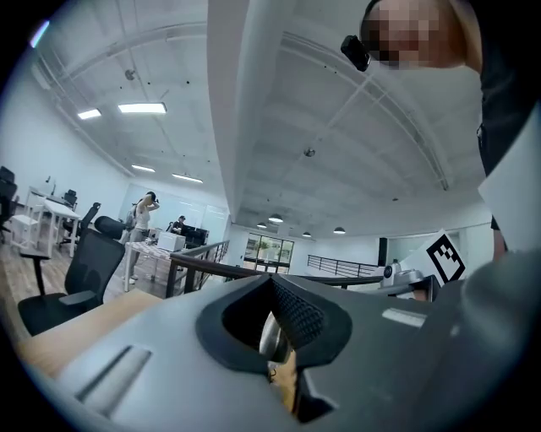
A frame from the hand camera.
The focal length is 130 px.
### What distance separates the spot at pixel [210, 155] from the camera? I need it in m. Digits only.
3.63

### Seen from the camera, which is farther off, the spot at pixel [215, 105] or the spot at pixel [288, 182]?
spot at pixel [288, 182]

### Is the spot at pixel [339, 202] less than 3.3 m away from where the picture was taken? True or false?
false

### For this image, determine the depth of the spot at pixel [349, 218]. I need it in m. Digits only.
5.50

### Please report the distance between the lens and the spot at pixel [360, 132]. I need it in m. Digits only.
1.96

